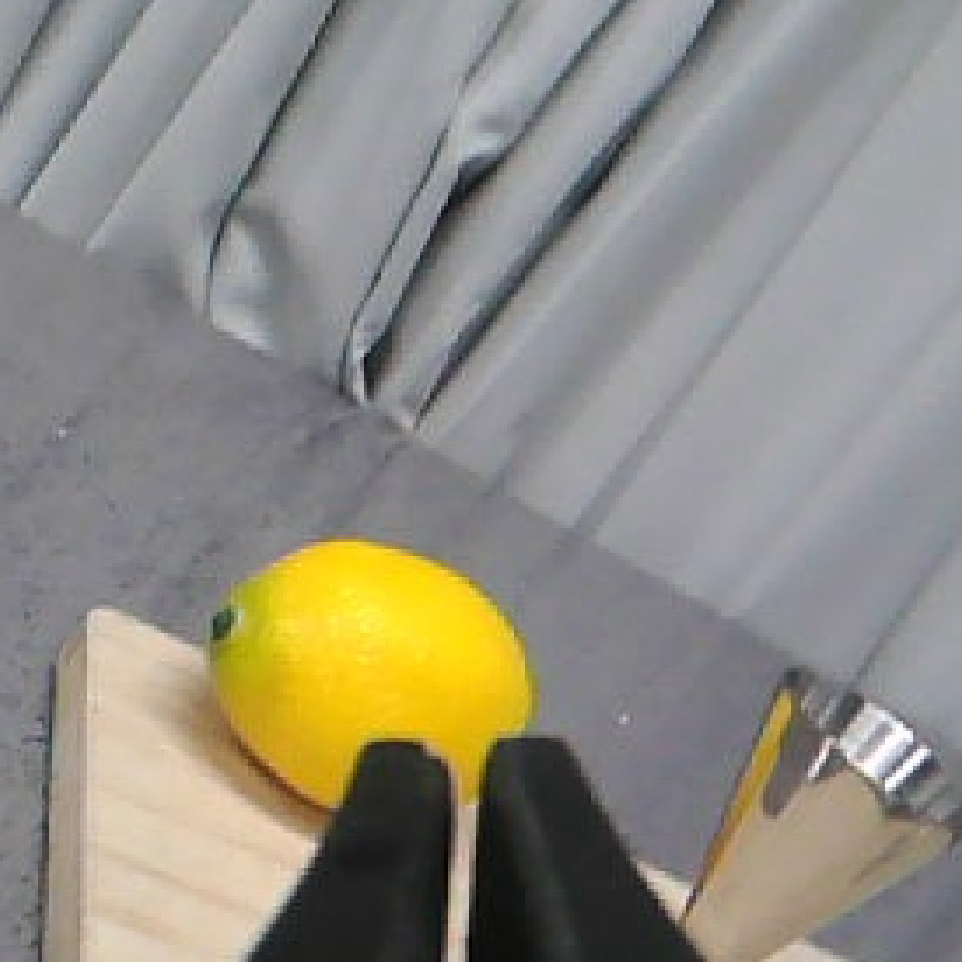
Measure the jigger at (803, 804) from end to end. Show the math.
True size ≈ 5.4 cm
Edges: (701, 872), (913, 731)
Apparent size = √((913 - 701)² + (872 - 731)²) = 255 px
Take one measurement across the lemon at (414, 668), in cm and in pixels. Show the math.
True size ≈ 7.8 cm
Edges: (215, 679), (526, 663)
Apparent size = √((526 - 215)² + (679 - 663)²) = 311 px
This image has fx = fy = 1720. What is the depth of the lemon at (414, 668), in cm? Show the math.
Distance from the camera = focal length · true size / apparent size = 1720 · 7.8 / 311 = 43.1 cm
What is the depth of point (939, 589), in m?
0.940
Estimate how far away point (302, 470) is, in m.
0.687
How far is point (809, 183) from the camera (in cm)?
82.6
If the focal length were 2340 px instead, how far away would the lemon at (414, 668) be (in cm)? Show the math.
Distance from the camera = focal length · true size / apparent size = 2340 · 7.8 / 311 = 58.7 cm
